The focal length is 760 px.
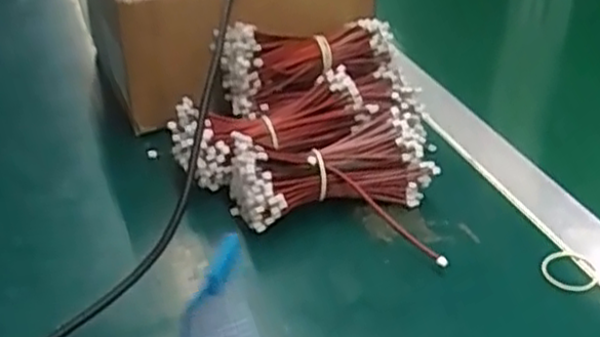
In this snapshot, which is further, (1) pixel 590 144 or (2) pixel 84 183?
(1) pixel 590 144

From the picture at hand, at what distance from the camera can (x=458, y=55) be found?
61.13 inches

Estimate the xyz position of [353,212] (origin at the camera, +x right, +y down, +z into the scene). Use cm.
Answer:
(3.4, 2.8, 48.2)

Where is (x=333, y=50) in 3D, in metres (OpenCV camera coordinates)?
(0.025, -0.086, 0.553)

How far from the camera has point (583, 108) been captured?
56.86 inches

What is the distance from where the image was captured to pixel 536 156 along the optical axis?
4.791ft

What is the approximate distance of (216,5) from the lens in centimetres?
52.8

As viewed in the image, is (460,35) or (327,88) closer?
(327,88)

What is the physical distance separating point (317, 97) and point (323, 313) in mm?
163

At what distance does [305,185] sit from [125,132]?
0.19m

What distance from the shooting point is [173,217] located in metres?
0.49

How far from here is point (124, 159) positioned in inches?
21.85

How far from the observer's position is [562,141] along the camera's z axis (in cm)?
147.5

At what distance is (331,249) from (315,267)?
19 millimetres

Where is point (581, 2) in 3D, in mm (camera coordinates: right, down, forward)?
(485, -287, 1294)

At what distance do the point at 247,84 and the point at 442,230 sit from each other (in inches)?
6.66

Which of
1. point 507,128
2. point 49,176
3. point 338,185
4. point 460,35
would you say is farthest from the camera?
point 460,35

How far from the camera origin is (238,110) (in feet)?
1.76

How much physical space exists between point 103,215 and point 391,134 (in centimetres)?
19.7

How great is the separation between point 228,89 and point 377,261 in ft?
0.58

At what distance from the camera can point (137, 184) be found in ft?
1.72

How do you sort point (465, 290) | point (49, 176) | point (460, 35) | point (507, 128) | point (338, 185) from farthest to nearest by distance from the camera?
point (460, 35)
point (507, 128)
point (49, 176)
point (338, 185)
point (465, 290)

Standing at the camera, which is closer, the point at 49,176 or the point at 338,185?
the point at 338,185
